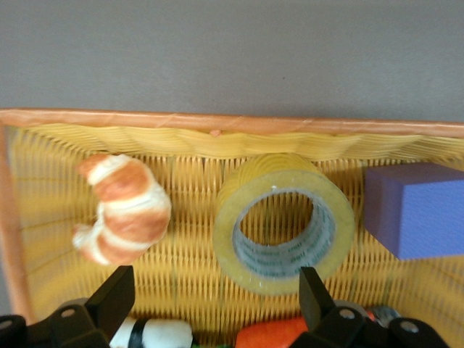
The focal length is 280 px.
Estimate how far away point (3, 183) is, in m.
0.213
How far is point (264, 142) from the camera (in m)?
0.199
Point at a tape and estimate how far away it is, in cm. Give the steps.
Position in the image: (266, 270)
Edge pixels: (232, 278), (324, 176)
Size in the image = √((324 - 232)² + (278 - 176)²) = 137 px
Actual size ≈ 10.6 cm
Depth = focal length × actual size / size in the image = 280 × 10.6 / 137 = 21.7 cm
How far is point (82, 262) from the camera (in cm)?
27.7
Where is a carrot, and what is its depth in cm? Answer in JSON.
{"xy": [279, 333], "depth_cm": 26.8}
